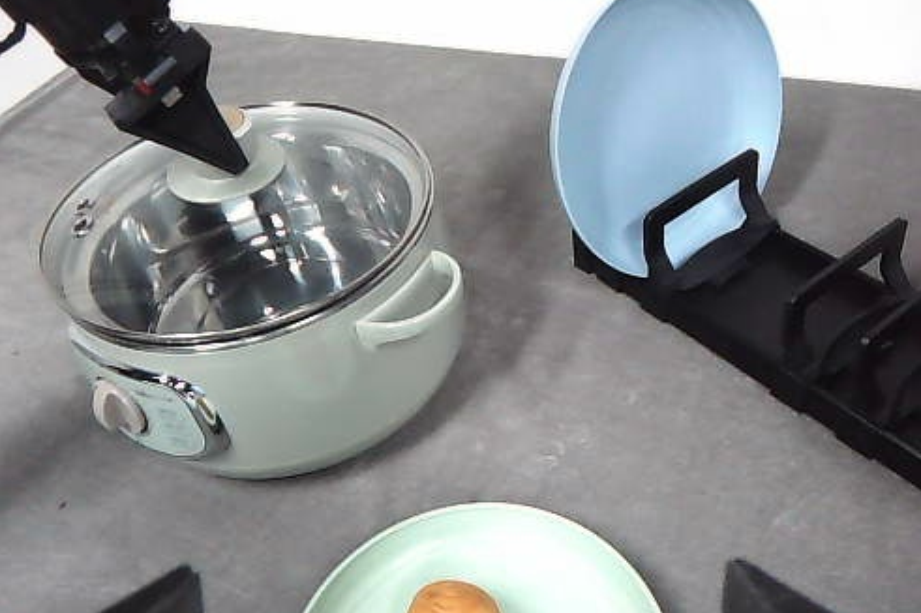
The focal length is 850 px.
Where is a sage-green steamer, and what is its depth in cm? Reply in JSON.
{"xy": [332, 379], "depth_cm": 48.1}
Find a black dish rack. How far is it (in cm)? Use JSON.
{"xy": [822, 334], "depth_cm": 55.3}
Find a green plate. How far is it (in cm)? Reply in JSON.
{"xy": [597, 597], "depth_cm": 45.8}
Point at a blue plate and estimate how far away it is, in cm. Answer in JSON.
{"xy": [663, 102], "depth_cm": 59.3}
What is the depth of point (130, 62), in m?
0.421
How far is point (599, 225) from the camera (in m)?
0.580
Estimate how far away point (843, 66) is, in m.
0.767
